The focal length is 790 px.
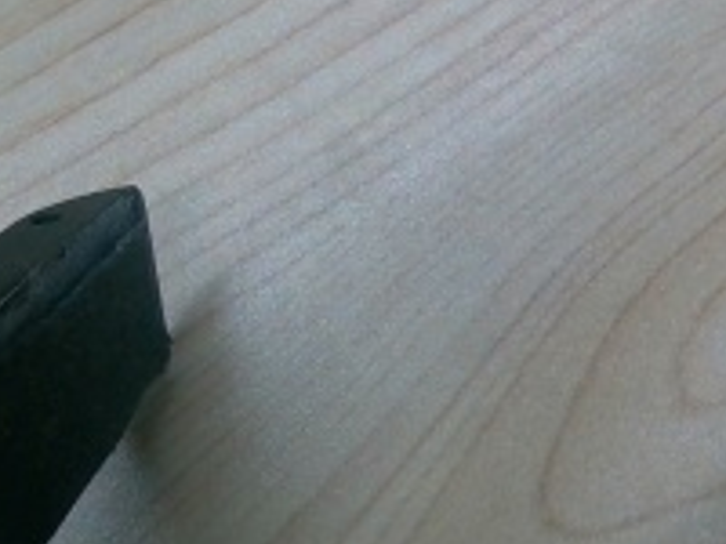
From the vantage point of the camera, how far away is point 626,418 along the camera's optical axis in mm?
114

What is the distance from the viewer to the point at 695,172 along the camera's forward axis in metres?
0.12

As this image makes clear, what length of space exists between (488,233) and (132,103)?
2.48 inches

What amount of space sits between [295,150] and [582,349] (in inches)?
2.21

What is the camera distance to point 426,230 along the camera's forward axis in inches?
4.93

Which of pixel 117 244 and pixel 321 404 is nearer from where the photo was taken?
pixel 117 244

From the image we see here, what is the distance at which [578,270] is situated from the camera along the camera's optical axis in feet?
0.40

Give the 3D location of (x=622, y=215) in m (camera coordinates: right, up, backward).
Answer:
(0.042, 0.009, -0.123)

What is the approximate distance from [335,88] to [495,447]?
0.211 feet

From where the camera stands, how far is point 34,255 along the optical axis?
0.256 ft

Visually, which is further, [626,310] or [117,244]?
[626,310]

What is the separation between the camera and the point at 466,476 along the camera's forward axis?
11.4 centimetres

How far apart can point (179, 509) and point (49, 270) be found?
5.2 cm

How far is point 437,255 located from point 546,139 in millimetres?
27

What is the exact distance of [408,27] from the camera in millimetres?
136

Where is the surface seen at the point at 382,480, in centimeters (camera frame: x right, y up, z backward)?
(0.3, -3.0, -11.5)

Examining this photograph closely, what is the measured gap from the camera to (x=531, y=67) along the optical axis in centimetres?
13.2

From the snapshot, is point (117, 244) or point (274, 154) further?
point (274, 154)

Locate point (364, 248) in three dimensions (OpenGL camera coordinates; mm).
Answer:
(1, 4, -125)

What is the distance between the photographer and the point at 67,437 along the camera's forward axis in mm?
79

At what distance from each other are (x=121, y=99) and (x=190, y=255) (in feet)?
0.10
